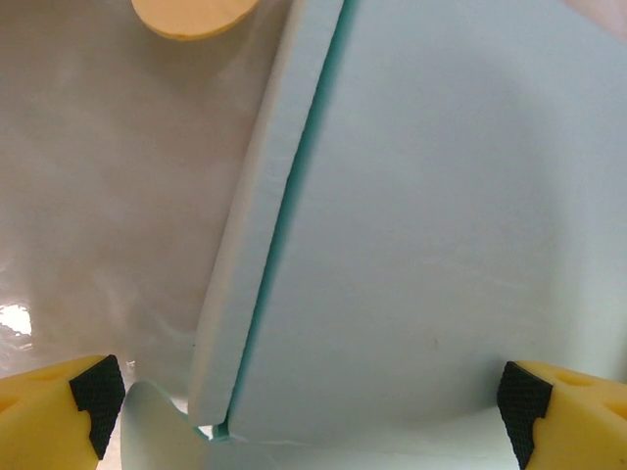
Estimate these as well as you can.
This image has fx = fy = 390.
**Which one is farther, camera-wise: the surface at (503, 351) or the surface at (330, 42)?**
surface at (503, 351)

**Checking: how far is the surface at (498, 235) from my camera right now, in millimeters? Digits only.**
94

**What's the straight distance from the surface at (329, 446) over to the surface at (498, 235), in millimeters? Digits only.**
64

**How far is the surface at (503, 351) located from the surface at (599, 128), in millimeters? Digits only.**
65

**how far away is the surface at (329, 446) from the camera in this shot
Measure in millimeters. Digits only.**
85

**The surface at (330, 42) is how far from the surface at (402, 444), in millimeters? Digits only.**
92

**Estimate how far from the lens the surface at (151, 68) is. Measure in millimeters. Digits only.**
95

